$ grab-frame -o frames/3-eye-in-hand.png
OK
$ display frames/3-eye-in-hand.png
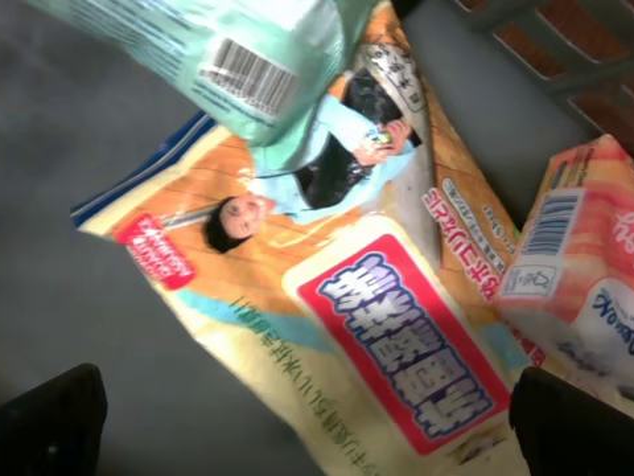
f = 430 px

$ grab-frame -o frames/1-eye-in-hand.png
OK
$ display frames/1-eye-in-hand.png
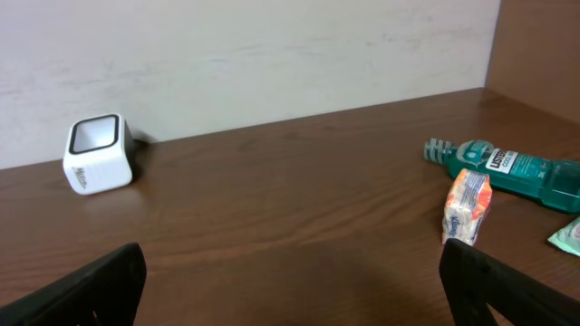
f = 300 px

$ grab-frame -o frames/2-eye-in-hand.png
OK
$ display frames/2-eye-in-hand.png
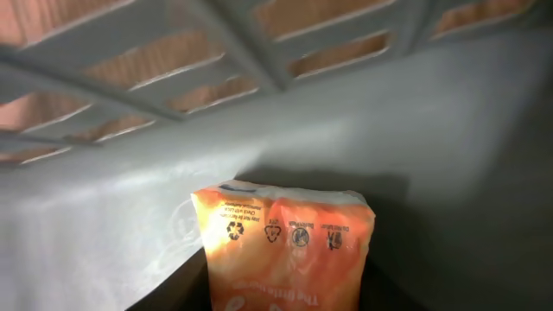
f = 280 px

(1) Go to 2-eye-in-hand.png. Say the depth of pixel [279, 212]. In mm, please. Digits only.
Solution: 66
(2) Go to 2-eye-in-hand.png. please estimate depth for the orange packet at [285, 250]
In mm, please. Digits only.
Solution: 66
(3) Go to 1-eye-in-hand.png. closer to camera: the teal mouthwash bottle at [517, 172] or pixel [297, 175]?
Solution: teal mouthwash bottle at [517, 172]
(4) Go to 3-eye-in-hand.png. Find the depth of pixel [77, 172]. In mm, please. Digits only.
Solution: 163
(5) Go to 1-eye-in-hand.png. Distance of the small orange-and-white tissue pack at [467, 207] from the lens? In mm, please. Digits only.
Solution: 275
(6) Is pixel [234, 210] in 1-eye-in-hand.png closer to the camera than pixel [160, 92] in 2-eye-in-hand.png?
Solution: no
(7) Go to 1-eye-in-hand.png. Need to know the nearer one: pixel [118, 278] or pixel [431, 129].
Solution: pixel [118, 278]
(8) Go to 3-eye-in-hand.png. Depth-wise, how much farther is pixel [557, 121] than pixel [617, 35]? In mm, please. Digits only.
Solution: 48
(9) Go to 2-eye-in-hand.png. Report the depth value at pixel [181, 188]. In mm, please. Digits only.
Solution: 110
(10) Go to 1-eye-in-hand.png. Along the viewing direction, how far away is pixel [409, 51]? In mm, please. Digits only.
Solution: 598
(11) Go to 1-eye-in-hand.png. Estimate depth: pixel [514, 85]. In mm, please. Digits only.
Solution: 586
